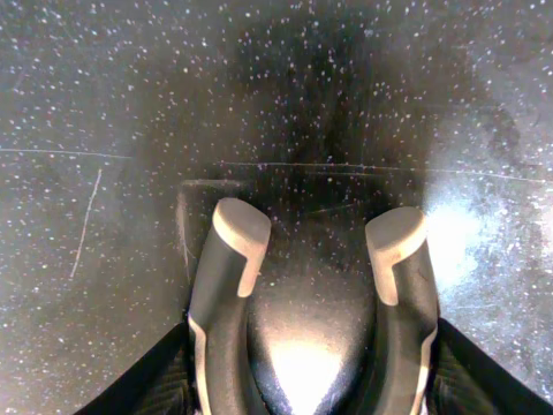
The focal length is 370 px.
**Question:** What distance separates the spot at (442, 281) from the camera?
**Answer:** 8.9 centimeters or so.

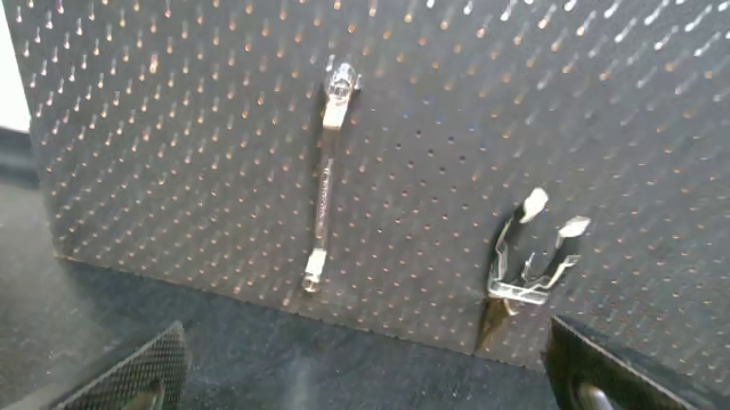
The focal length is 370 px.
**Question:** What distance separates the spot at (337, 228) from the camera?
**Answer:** 33.8 centimeters or so.

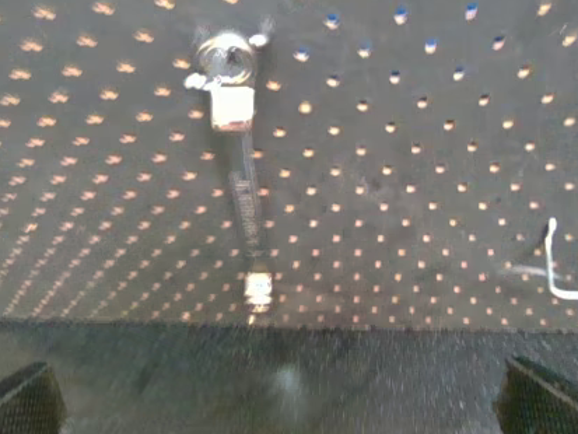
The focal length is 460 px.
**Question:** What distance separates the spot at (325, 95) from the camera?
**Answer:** 20.3 centimeters or so.

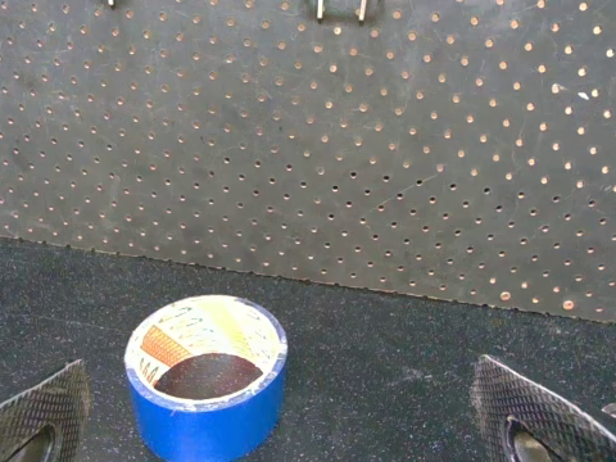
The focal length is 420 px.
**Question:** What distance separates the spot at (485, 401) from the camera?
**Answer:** 9.6 centimeters or so.

